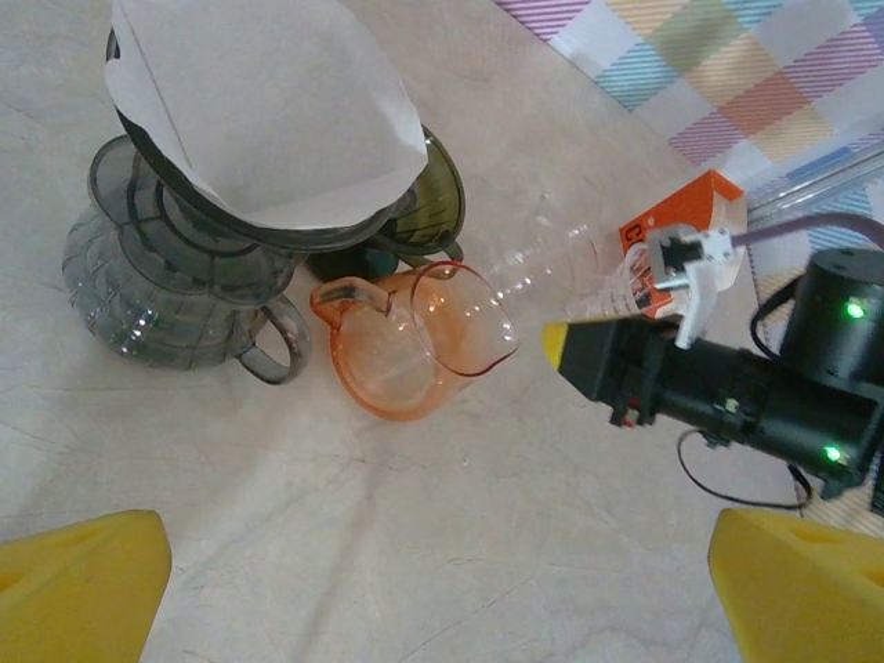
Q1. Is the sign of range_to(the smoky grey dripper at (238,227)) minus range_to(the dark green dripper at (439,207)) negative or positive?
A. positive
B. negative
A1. B

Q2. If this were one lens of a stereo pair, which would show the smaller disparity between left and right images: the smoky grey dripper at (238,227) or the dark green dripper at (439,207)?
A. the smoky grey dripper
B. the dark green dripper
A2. B

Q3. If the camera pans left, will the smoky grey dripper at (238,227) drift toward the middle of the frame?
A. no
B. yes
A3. B

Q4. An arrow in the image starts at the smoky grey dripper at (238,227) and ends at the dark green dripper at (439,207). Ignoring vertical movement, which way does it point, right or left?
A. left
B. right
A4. B

